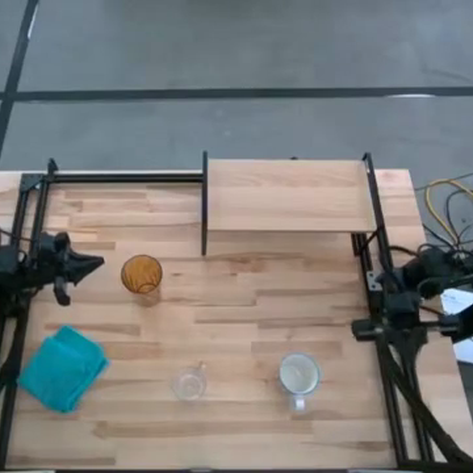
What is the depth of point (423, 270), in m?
0.766
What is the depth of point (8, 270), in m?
0.784
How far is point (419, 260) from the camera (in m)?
0.775
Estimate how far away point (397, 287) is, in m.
0.805
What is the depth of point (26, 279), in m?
0.856
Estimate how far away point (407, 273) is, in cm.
80.4
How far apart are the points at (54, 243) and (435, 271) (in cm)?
72.0
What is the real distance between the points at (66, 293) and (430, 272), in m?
0.681
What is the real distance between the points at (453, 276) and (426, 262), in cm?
14.9
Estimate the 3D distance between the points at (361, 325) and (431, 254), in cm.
17.9
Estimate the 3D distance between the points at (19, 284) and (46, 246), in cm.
10.7
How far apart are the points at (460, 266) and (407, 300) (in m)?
0.234
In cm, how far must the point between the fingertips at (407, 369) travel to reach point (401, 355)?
2.5
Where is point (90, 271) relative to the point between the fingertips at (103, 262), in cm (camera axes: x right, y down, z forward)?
-2.6, 1.9, -1.0
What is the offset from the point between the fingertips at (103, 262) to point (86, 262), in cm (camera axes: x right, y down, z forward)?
-3.3, -0.1, -1.6
